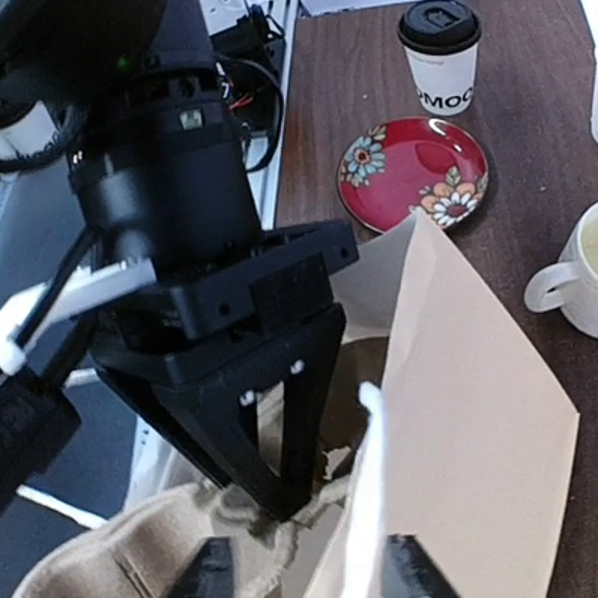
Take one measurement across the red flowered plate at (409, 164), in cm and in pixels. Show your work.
Real size ≈ 15.7 cm
Edges: (338, 178), (488, 168)
Size in pixels = √((488 - 338)² + (178 - 168)²) = 150 px
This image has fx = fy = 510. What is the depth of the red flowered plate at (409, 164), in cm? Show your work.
Depth = focal length × real size / size in pixels = 510 × 15.7 / 150 = 53.4 cm
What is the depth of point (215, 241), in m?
0.144
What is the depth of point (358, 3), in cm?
74.5
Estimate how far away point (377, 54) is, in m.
0.625
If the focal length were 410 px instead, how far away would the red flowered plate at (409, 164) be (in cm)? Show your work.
Depth = focal length × real size / size in pixels = 410 × 15.7 / 150 = 42.9 cm
